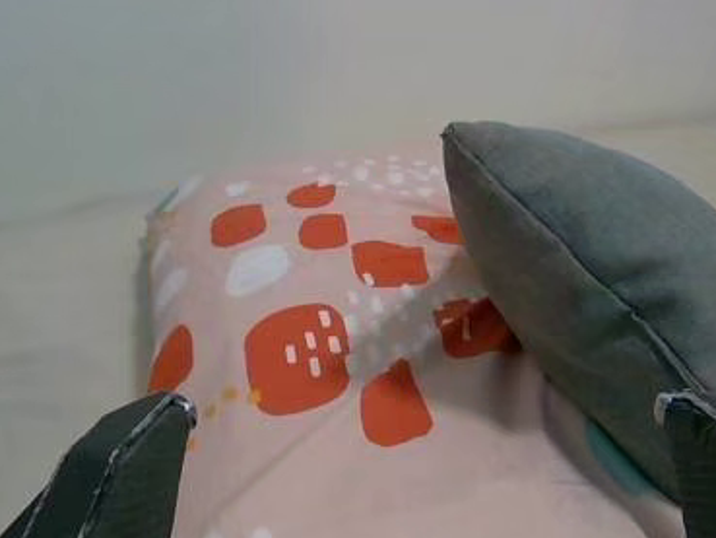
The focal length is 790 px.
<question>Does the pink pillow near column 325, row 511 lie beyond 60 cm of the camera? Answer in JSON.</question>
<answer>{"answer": false}</answer>
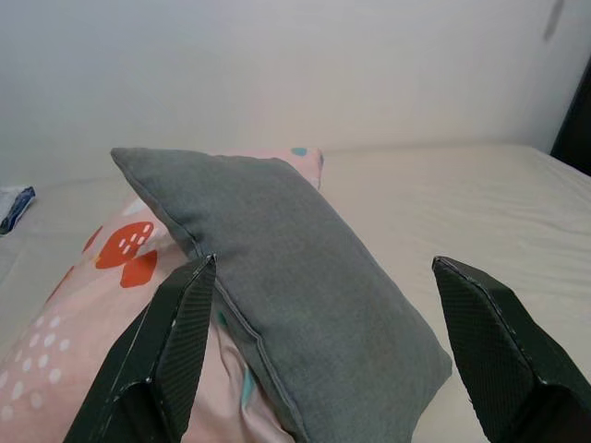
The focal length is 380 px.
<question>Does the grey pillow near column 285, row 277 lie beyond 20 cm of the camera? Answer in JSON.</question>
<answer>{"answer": true}</answer>
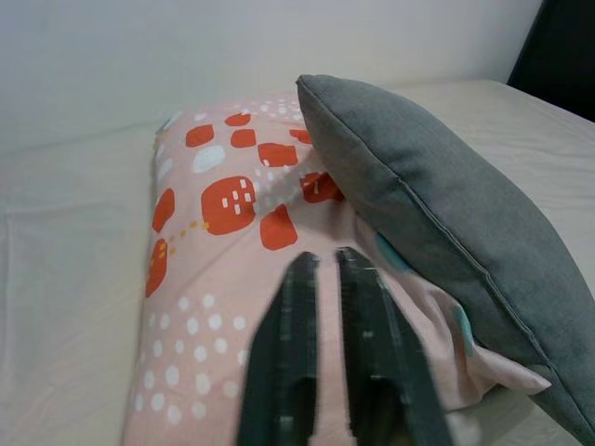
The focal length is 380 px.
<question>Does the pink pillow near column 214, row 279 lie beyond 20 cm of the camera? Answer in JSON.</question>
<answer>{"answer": true}</answer>
